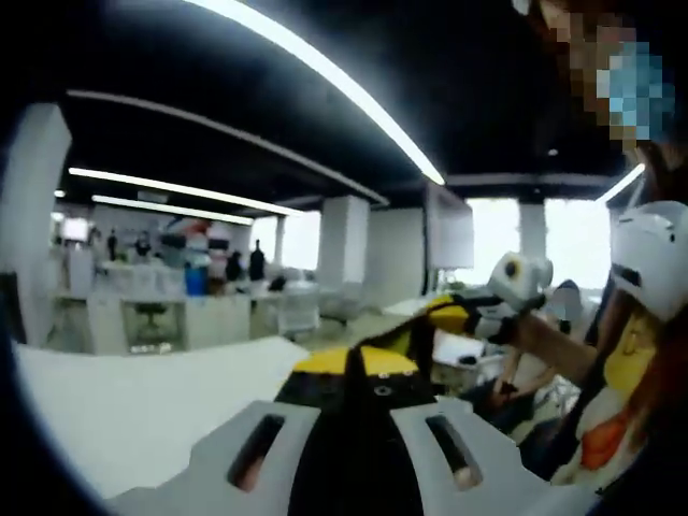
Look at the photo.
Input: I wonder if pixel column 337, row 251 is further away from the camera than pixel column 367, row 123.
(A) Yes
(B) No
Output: (A)
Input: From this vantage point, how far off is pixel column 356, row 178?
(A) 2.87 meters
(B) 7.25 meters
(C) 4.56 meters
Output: (C)
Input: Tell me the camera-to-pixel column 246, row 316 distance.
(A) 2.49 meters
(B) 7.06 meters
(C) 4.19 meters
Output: (A)
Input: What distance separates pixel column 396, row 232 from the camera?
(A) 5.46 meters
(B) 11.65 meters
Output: (A)
